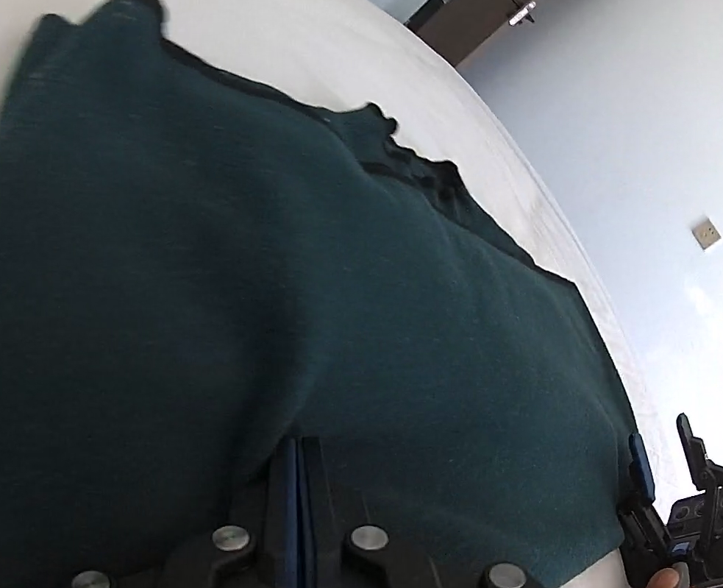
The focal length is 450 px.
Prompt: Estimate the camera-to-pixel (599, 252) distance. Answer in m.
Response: roughly 1.43 m

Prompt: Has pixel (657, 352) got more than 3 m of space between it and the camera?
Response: no

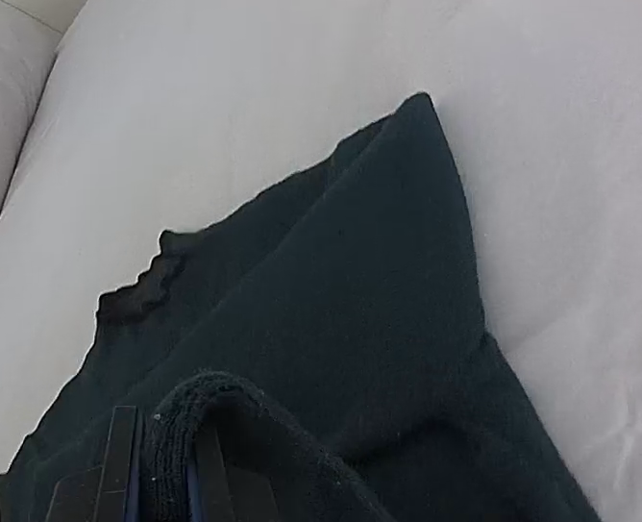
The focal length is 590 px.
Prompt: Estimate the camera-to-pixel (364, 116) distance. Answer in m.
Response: roughly 0.40 m

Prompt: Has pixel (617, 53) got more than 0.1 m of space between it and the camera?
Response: yes

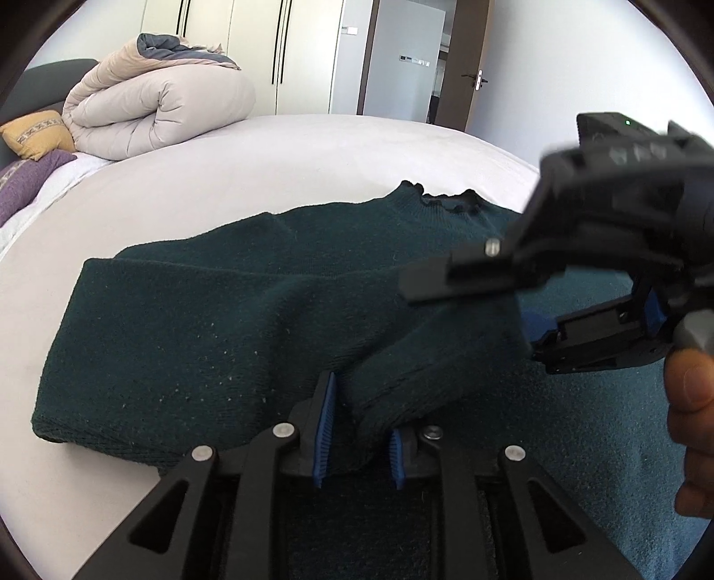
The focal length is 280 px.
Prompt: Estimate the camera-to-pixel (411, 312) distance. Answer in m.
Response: roughly 0.14 m

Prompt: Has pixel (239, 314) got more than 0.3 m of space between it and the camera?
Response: no

